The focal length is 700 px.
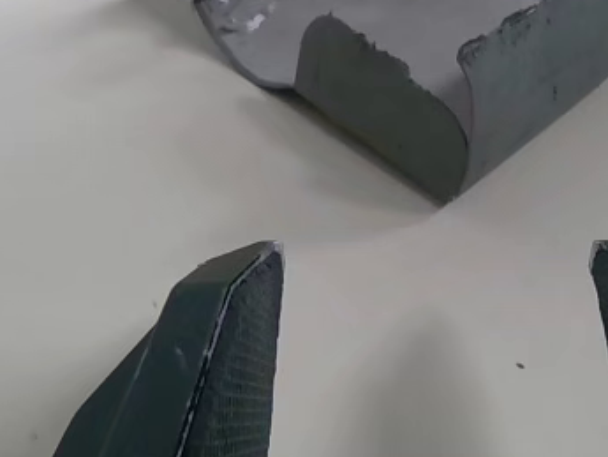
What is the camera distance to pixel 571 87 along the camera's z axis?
167 millimetres

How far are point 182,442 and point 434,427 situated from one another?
71 millimetres

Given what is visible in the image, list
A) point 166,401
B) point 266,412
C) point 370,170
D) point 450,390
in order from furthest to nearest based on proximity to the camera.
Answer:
point 370,170
point 450,390
point 266,412
point 166,401

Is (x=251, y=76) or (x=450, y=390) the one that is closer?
(x=450, y=390)

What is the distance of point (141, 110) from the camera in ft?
0.618

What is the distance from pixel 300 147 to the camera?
0.580 feet

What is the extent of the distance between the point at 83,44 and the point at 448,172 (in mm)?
117

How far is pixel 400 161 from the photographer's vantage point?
167mm

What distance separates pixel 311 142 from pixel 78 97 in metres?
0.065

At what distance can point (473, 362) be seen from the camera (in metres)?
0.132

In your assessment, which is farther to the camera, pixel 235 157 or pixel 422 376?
pixel 235 157

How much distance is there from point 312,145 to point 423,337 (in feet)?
0.205

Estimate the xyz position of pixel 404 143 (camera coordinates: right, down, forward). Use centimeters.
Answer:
(2.4, -2.0, 16.3)

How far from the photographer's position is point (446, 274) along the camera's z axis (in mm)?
147

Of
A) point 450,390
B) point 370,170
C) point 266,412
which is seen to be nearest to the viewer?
point 266,412

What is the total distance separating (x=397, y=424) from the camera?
0.125 meters

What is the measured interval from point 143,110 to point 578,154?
0.374 feet

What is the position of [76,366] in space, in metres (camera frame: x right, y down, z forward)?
(-0.042, 0.026, 0.137)

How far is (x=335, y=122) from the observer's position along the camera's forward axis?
0.183 meters

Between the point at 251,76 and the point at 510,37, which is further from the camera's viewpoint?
the point at 251,76

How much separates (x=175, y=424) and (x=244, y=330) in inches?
0.77

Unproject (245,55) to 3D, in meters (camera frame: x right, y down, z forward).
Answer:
(-0.016, -0.050, 0.202)

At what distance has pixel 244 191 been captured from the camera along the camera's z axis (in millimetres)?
167
